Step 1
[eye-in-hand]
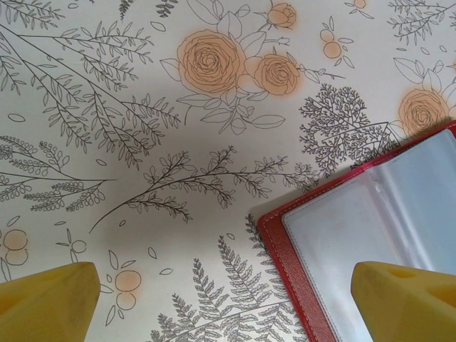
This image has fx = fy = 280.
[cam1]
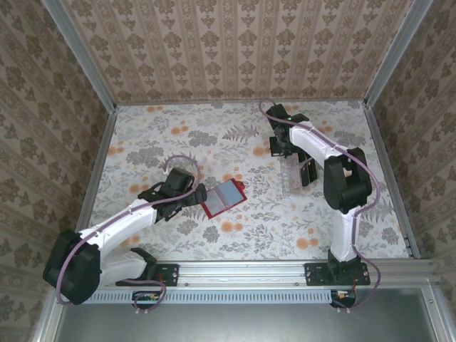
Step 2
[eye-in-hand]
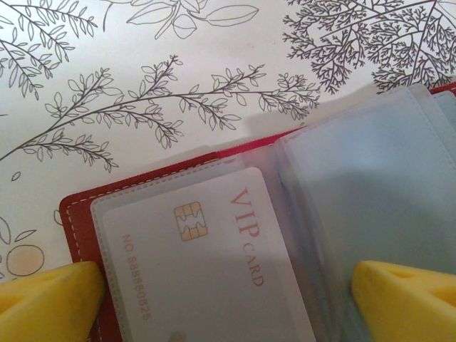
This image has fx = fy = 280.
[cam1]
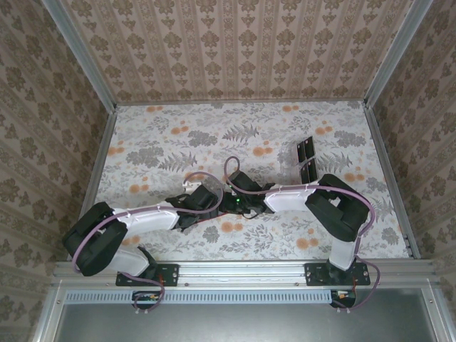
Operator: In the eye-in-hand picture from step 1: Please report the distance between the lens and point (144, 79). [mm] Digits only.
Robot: 155
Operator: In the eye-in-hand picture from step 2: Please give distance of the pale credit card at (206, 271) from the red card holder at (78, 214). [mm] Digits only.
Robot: 50
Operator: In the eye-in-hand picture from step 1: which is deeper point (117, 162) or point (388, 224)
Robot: point (388, 224)
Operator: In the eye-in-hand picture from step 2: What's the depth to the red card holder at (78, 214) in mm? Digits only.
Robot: 98
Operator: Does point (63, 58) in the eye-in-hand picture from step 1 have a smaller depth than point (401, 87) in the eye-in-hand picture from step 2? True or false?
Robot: False
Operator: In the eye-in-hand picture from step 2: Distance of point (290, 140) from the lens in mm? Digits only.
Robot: 92
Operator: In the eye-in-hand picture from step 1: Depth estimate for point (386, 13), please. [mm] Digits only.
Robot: 190
